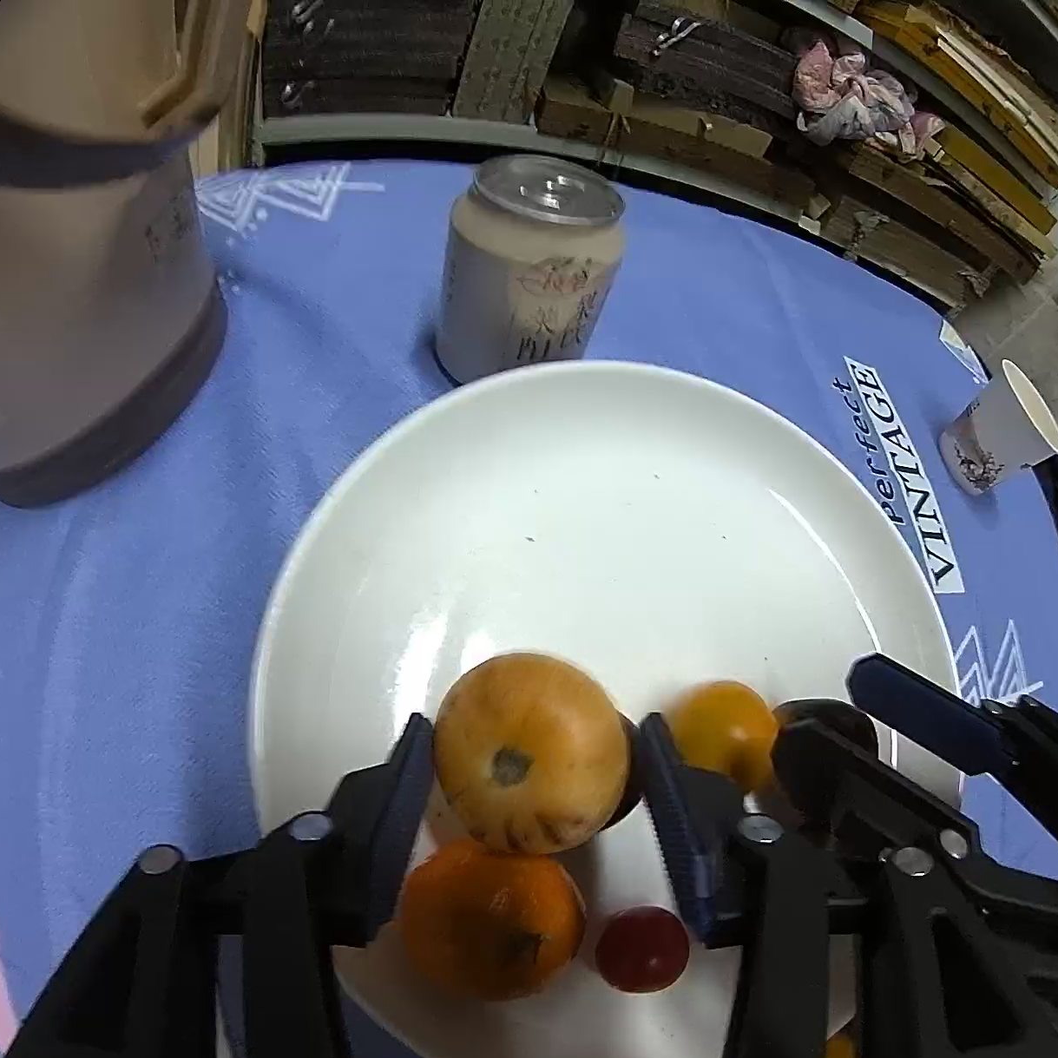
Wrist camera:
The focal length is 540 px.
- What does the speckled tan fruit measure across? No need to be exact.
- 4 centimeters
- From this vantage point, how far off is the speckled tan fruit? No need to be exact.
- 11 centimeters
